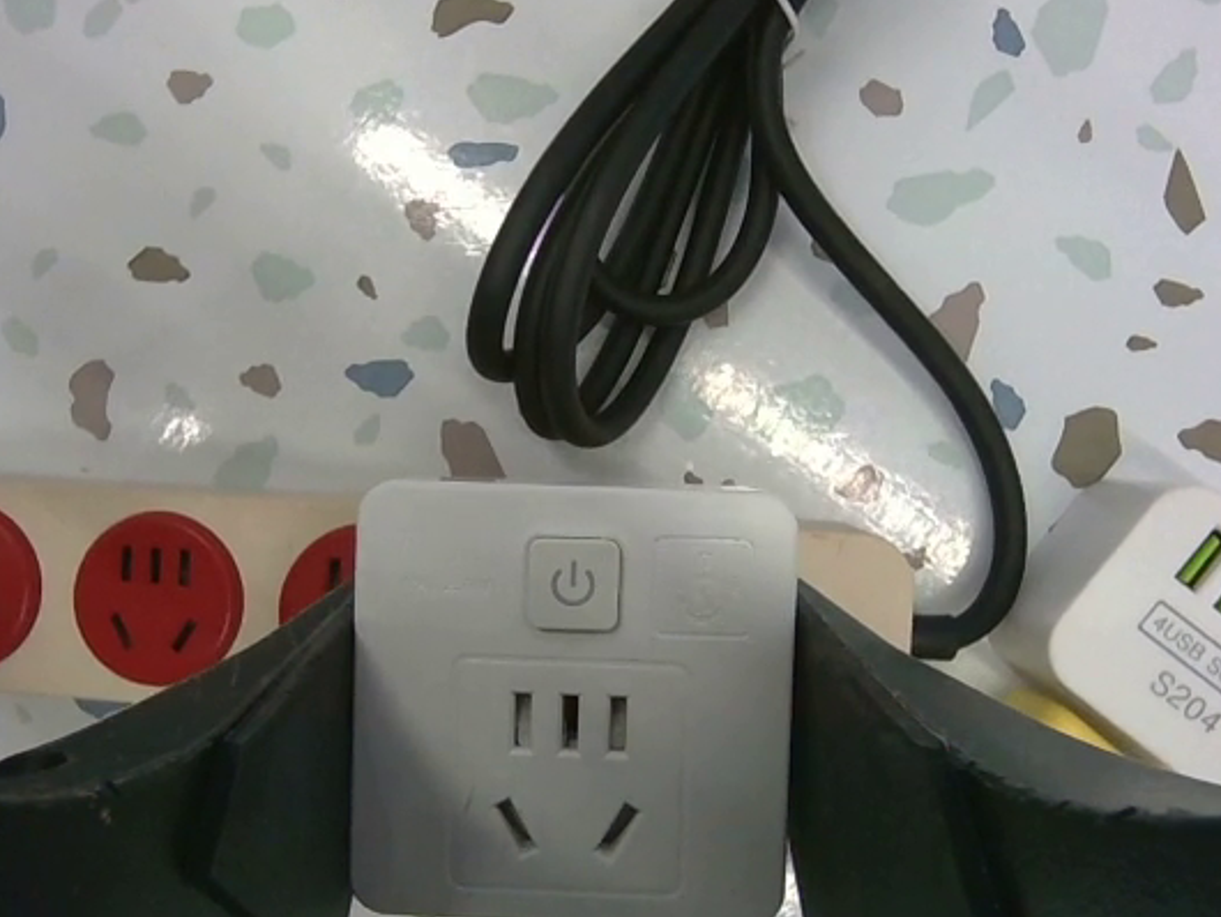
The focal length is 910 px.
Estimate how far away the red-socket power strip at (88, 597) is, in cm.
19.6
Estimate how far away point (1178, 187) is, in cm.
20.3
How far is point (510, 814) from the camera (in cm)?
11.7
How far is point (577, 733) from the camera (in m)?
0.119
